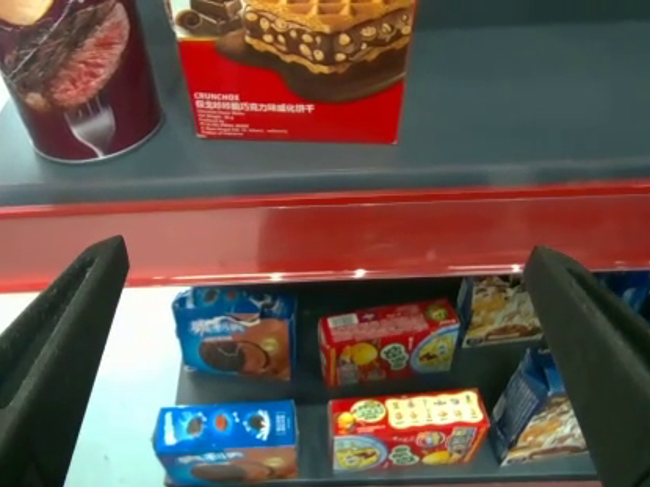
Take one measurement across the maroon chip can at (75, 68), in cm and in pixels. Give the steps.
Real size ≈ 5.7 cm
Endpoints: (8, 84), (144, 53)
Apparent size = √((144 - 8)² + (84 - 53)²) = 139 px
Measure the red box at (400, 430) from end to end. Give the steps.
Real size ≈ 14.1 cm
Endpoints: (332, 436), (488, 424)
Apparent size = √((488 - 332)² + (436 - 424)²) = 156 px
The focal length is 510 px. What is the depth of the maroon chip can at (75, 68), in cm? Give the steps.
Depth = focal length × real size / apparent size = 510 × 5.7 / 139 = 20.9 cm
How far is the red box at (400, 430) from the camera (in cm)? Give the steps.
Depth = focal length × real size / apparent size = 510 × 14.1 / 156 = 46.1 cm
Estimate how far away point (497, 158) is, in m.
0.220
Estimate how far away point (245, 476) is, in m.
0.495
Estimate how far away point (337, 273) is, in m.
0.231
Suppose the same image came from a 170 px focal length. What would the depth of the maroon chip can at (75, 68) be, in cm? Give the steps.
Depth = focal length × real size / apparent size = 170 × 5.7 / 139 = 7.0 cm
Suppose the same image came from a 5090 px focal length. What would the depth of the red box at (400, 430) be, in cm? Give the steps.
Depth = focal length × real size / apparent size = 5090 × 14.1 / 156 = 460.1 cm
